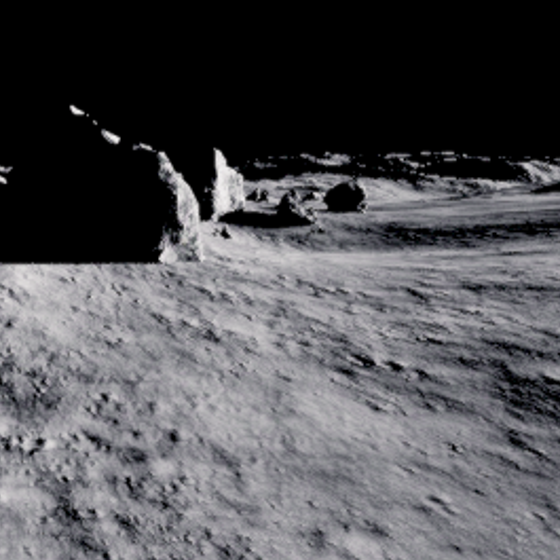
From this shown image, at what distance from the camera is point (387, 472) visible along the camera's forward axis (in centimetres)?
1499

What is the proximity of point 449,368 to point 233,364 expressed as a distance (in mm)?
6887

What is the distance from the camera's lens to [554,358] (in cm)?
2429

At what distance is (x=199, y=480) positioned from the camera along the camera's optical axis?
45.3ft

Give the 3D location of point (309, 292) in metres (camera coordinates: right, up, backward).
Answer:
(1.22, -0.82, -33.27)

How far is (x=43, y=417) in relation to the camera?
638 inches

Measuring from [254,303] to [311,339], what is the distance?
17.9 feet

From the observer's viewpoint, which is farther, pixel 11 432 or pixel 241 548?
pixel 11 432

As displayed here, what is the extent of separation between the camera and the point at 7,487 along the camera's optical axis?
12.5 meters

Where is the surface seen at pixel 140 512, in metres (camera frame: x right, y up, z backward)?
(-2.65, -4.43, -12.19)

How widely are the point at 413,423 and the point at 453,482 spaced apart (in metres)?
3.34

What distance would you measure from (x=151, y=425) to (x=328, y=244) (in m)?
59.6

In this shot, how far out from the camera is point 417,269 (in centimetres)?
4296

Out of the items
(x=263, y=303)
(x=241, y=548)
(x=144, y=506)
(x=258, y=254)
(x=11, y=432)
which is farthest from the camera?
(x=258, y=254)

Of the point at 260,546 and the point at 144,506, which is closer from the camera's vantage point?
the point at 260,546

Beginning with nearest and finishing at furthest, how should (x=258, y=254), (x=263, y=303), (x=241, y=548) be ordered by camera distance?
(x=241, y=548)
(x=263, y=303)
(x=258, y=254)

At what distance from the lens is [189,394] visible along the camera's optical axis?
1880cm

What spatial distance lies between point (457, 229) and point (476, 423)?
6307 centimetres

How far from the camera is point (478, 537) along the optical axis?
490 inches

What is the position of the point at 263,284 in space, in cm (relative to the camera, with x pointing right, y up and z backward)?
(-98, -40, -3431)

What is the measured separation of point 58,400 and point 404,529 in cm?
972

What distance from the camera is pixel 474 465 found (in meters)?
15.6

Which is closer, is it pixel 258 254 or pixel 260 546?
pixel 260 546
